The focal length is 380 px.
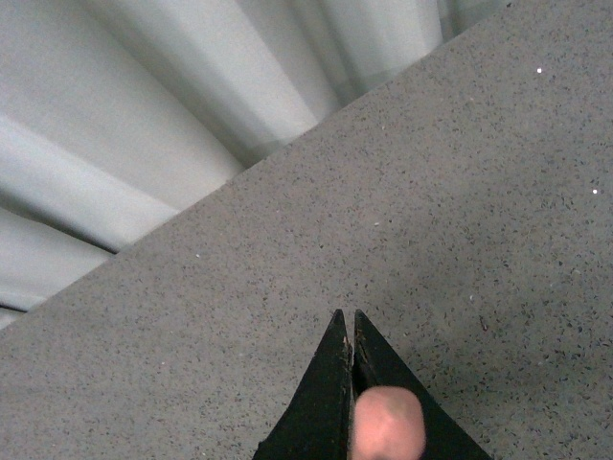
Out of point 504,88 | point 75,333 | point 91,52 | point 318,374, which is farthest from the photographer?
point 75,333

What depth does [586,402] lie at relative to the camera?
0.199 metres

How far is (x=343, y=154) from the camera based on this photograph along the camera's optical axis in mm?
319

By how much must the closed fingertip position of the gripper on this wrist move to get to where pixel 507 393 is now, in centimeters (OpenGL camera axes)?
(10.6, -6.8, -11.4)

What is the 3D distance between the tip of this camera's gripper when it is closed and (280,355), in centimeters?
19.3

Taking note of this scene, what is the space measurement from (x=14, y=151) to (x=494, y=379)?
13.95 inches

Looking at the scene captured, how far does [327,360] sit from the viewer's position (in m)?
0.078

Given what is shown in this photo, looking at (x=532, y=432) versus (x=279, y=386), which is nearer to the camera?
(x=532, y=432)

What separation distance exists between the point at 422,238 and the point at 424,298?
0.140 ft

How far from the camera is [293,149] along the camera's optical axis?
1.124 feet

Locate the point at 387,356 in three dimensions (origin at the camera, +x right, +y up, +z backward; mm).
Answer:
(17, -25, -80)

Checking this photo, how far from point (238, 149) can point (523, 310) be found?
0.281 meters

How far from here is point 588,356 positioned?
20.5cm

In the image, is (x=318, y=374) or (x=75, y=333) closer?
(x=318, y=374)

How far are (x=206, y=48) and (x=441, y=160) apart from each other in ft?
0.622

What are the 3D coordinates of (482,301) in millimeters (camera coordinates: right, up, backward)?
(109, -42, -236)

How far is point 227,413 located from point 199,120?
24.4cm

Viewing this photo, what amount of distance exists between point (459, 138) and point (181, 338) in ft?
0.899

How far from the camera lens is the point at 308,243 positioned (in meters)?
0.302

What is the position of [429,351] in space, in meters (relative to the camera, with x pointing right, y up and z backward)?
(0.077, -0.073, -0.239)

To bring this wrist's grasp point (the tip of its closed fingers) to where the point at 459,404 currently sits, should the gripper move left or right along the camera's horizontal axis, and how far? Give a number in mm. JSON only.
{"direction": "right", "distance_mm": 81}

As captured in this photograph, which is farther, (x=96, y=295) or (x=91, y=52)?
(x=96, y=295)

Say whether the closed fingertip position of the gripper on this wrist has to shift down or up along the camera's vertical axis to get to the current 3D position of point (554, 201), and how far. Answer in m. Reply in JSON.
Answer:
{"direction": "up", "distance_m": 0.043}

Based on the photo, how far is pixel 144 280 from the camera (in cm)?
36.3

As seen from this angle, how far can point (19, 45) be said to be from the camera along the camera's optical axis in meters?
0.216

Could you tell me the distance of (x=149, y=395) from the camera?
31.6 centimetres

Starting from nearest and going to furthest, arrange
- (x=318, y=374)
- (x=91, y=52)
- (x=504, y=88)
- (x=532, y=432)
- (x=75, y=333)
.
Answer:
(x=318, y=374) → (x=532, y=432) → (x=91, y=52) → (x=504, y=88) → (x=75, y=333)
